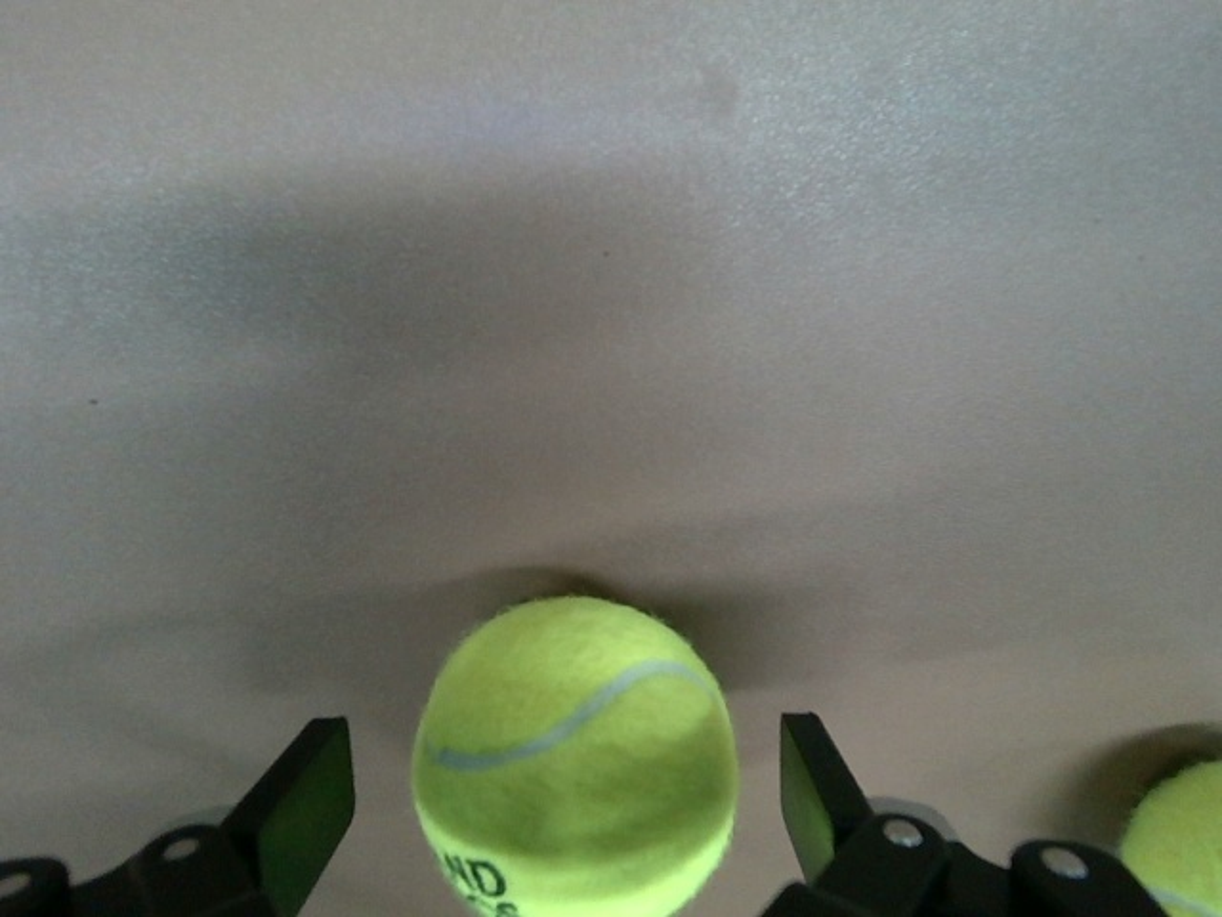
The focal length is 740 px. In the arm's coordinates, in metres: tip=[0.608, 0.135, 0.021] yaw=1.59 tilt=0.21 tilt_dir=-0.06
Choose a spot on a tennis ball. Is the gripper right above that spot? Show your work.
Tennis ball: pixel (573, 749)
Spot straight below the gripper: (566, 730)
Error right in the picture ~ 0.003 m
Error up in the picture ~ 0.018 m (measured in the arm's xy plane; from this camera angle, the point appears below the landing spot)
Picture right, in the arm's axes = (cos(yaw), sin(yaw)) = (cos(1.59), sin(1.59)) = (-0.019, 1.000)
Picture up, in the arm's axes = (-sin(yaw), cos(yaw)) = (-1.000, -0.019)
Move = error right * picture right + error up * picture up = 0.003 * (-0.019, 1.000) + 0.018 * (-1.000, -0.019) = (-0.018, 0.003) m
Goal = tip + move = (0.608, 0.135) + (-0.018, 0.003) = (0.590, 0.138) m
Distance to move = sqrt((-0.018)**2 + 0.003**2) = 0.018 m
Lined up (within 0.02 m)? 0.018 < 0.02, so yes
